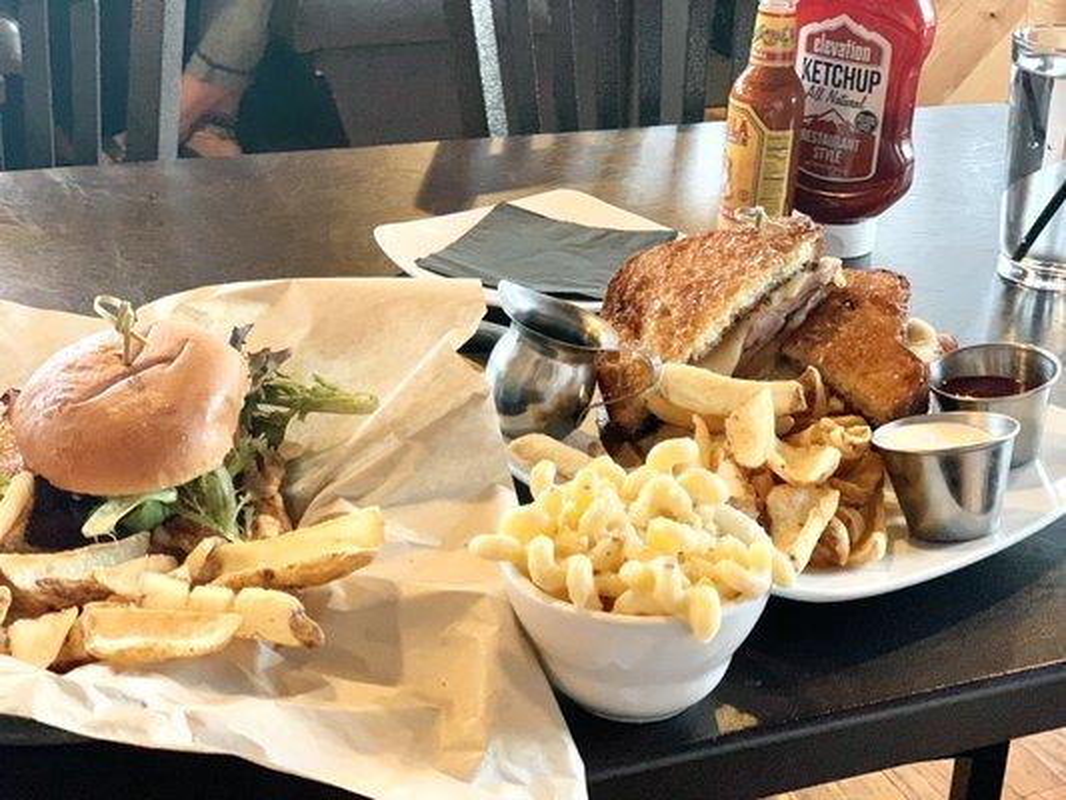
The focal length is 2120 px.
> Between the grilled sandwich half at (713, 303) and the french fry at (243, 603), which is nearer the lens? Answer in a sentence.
Of the french fry at (243, 603) and the grilled sandwich half at (713, 303), the shallower in depth is the french fry.
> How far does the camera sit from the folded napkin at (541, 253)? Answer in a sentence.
The folded napkin at (541, 253) lies at roughly 126.4 centimeters from the camera.
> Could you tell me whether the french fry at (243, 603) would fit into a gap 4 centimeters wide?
yes
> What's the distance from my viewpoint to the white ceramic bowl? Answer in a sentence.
From the lens, the white ceramic bowl is about 81.5 centimeters away.
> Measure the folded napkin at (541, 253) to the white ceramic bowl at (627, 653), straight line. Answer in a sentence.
From the folded napkin at (541, 253) to the white ceramic bowl at (627, 653) it is 48.7 centimeters.
